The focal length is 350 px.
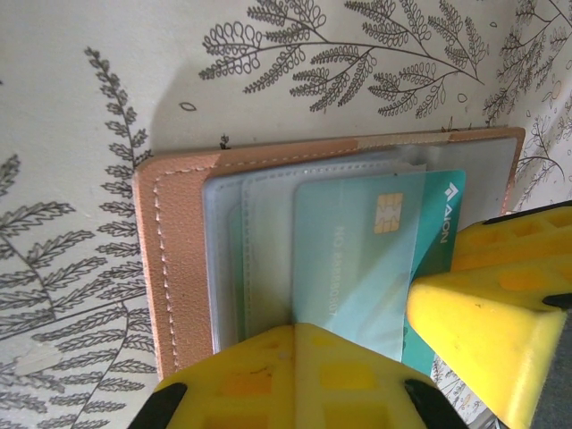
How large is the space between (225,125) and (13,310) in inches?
2.08

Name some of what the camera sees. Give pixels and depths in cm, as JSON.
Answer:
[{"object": "teal credit card", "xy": [357, 259], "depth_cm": 9.5}]

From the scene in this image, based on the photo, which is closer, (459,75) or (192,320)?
(192,320)

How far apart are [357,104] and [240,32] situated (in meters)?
0.039

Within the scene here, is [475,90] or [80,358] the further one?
[475,90]

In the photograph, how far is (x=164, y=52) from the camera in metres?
0.064

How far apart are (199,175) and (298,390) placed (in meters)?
0.045

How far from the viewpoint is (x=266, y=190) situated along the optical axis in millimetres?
77

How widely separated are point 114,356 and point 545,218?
0.133 m

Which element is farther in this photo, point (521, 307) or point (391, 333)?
point (391, 333)

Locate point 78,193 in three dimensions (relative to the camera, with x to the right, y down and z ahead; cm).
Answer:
(-3.8, -0.4, 6.3)

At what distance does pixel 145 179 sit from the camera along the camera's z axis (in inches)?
2.60

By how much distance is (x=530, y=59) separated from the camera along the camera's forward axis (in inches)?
5.77

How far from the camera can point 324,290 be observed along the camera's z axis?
0.305ft

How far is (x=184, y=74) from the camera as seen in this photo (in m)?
0.067

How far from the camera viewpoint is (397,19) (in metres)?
0.095

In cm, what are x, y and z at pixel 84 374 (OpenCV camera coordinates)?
(-4.4, 3.4, 7.3)

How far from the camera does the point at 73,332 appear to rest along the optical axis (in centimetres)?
6.9
